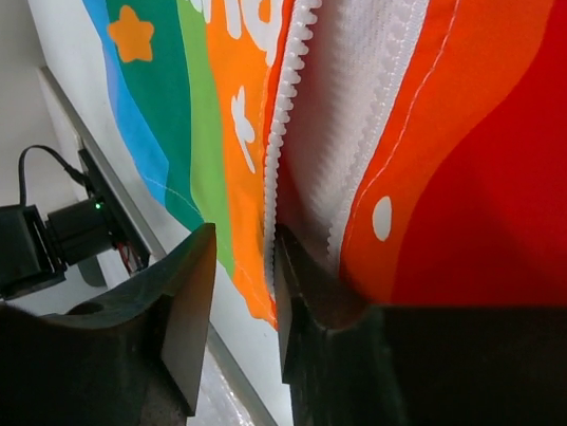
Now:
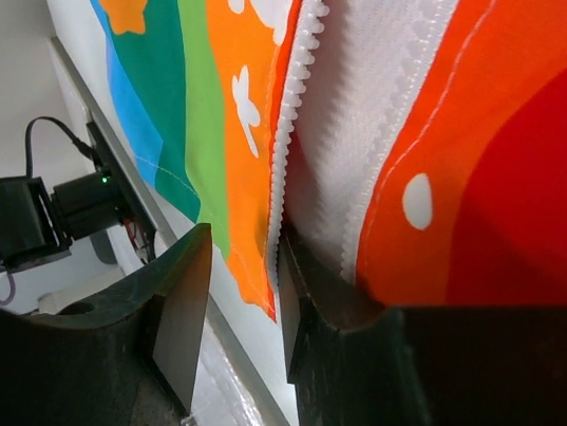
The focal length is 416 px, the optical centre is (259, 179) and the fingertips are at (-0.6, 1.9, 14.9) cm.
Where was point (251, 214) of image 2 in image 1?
[252, 229]
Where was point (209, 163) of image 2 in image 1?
[211, 181]
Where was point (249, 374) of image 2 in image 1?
[244, 390]
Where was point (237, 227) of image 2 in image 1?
[239, 244]
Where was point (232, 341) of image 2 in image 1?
[227, 358]
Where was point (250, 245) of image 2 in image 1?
[253, 261]
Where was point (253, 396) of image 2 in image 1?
[249, 411]
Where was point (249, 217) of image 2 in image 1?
[250, 233]
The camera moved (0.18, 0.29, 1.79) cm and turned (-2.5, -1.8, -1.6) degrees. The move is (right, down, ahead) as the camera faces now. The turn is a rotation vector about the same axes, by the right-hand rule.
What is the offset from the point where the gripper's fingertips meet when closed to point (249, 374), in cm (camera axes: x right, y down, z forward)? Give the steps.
In image 1: (244, 390)
Lens distortion: small
Corrected for the turn = (244, 390) rotated by (2.5, 1.8, 1.6) degrees = (252, 367)
Parallax in y = 367 - 374 = -7 px, too small to triangulate
Estimated depth ≈ 27.7 cm
Right of the camera = (x - centre x) × depth / focal length = (249 - 259) × 27.7 / 416 = -0.7 cm
Down from the camera = (y - centre y) × depth / focal length = (374 - 179) × 27.7 / 416 = 13.0 cm
Offset = (right, down, depth) - fingertips = (-0.7, 13.0, 27.7) - (-0.6, 1.9, 14.9) = (-0.1, 11.1, 12.8) cm
Between the fingers? no
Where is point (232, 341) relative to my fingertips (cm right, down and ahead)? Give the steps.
In image 1: (227, 358)
Lens distortion: small
Corrected for the turn = (227, 358) rotated by (2.5, 1.8, 1.6) degrees = (236, 336)
Parallax in y = 336 - 341 = -5 px, too small to triangulate
Estimated depth ≈ 29.4 cm
Right of the camera = (x - centre x) × depth / focal length = (232 - 259) × 29.4 / 416 = -1.9 cm
Down from the camera = (y - centre y) × depth / focal length = (341 - 179) × 29.4 / 416 = 11.4 cm
Offset = (right, down, depth) - fingertips = (-1.9, 11.4, 29.4) - (-0.6, 1.9, 14.9) = (-1.3, 9.5, 14.5) cm
Between the fingers? no
